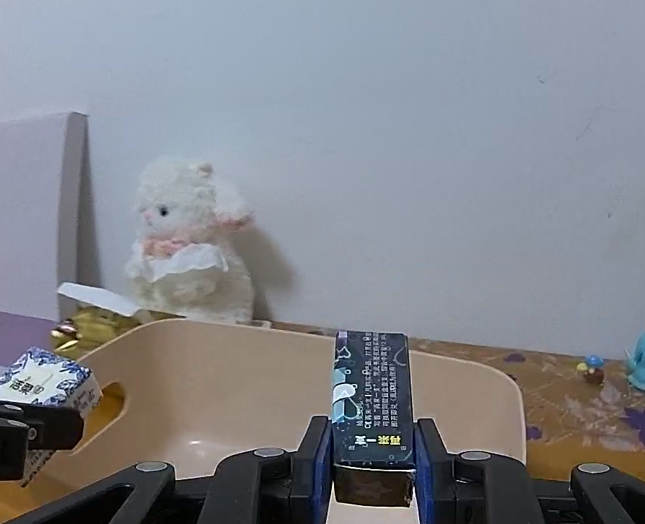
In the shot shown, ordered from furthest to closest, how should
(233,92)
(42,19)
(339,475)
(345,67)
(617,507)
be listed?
1. (42,19)
2. (233,92)
3. (345,67)
4. (339,475)
5. (617,507)

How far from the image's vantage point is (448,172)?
60.2 cm

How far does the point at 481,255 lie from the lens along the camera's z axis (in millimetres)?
617

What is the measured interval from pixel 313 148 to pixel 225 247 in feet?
0.519

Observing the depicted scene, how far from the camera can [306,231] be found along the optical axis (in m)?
0.676

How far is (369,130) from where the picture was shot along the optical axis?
0.616 m

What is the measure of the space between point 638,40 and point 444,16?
22.2 cm

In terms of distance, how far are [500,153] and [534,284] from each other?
0.161 meters

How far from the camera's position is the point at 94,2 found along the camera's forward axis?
67.1 cm

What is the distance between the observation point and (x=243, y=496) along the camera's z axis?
0.079 meters

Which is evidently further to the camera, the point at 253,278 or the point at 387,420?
the point at 253,278

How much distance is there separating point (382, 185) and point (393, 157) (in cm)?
3.7

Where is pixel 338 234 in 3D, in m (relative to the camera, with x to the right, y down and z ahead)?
(0.020, -0.034, 0.664)

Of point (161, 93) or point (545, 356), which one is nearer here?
point (545, 356)

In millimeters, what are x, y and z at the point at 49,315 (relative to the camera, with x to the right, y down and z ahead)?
(-402, 70, 717)

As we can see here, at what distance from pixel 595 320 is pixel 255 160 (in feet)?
1.528

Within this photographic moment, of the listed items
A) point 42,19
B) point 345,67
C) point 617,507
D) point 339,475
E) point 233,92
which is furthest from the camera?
point 42,19

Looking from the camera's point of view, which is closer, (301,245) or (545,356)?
(545,356)

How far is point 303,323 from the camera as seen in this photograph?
0.714 meters

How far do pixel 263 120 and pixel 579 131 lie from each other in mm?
373

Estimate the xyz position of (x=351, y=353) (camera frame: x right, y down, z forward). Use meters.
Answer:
(0.008, 0.026, 0.152)

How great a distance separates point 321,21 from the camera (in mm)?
594

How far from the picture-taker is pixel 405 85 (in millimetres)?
589
